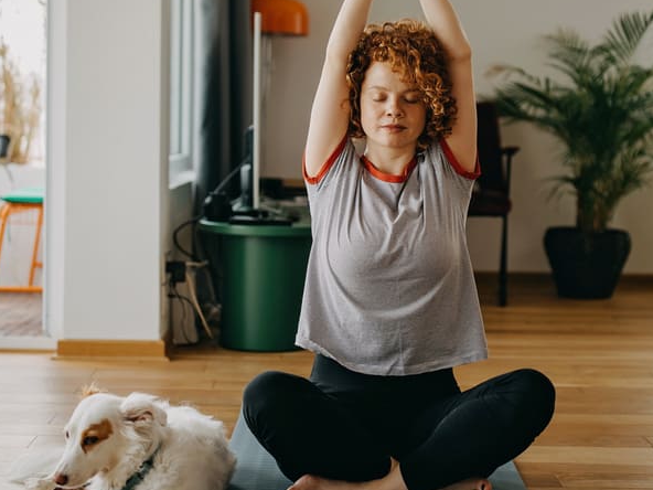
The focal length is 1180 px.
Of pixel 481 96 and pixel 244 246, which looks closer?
pixel 244 246

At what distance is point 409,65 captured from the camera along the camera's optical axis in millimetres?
2024

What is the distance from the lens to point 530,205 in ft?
18.6

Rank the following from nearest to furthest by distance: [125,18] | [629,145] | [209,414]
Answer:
[209,414]
[125,18]
[629,145]

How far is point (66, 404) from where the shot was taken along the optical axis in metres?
3.02

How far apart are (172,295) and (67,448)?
193 cm

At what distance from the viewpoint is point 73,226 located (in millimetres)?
3668

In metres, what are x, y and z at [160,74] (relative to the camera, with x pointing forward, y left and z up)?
(3.65, 0.50, 0.52)

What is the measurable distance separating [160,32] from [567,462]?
1895 millimetres

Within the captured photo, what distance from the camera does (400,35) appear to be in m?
2.06

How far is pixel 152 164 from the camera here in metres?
3.65

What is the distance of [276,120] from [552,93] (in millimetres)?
1323

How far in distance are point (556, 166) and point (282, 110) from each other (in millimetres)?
1341

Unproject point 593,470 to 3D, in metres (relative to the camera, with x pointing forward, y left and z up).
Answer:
(2.40, -0.55, -0.46)

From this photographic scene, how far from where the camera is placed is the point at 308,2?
18.5 ft

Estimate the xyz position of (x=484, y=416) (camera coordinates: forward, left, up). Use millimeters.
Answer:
(1991, -268, -291)

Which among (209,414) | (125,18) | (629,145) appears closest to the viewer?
(209,414)

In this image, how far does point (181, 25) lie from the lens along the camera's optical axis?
15.3ft

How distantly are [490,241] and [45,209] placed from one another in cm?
253

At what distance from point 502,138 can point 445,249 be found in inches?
144

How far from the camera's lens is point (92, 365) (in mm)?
3541

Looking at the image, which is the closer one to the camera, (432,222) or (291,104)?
(432,222)

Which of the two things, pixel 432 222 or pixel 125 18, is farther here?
pixel 125 18
